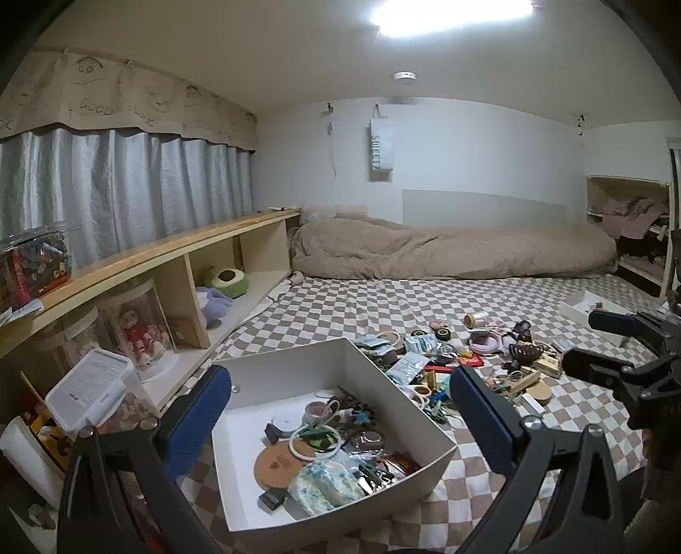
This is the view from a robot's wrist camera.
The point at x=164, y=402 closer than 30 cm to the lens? no
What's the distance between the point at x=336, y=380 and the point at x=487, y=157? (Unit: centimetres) 146.3
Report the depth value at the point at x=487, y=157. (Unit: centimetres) 118.9
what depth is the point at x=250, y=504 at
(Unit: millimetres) 259
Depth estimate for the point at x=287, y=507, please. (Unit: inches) 10.2
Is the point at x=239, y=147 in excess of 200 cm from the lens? no
